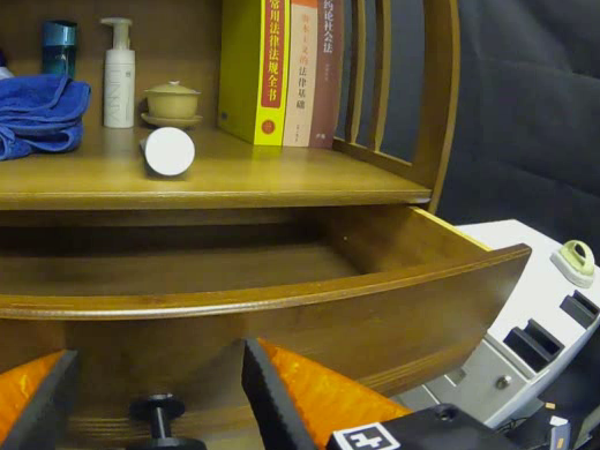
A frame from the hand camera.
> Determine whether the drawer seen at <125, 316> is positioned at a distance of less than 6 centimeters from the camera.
no
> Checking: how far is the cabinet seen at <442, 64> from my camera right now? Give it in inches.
approx. 12.4 inches
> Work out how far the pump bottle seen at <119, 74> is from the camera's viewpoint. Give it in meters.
approx. 0.428 meters
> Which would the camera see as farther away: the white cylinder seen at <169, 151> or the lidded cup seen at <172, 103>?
the lidded cup
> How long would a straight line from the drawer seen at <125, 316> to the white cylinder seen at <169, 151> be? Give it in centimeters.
approx. 17.0 centimeters
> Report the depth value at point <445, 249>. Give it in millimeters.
approx. 306 millimeters
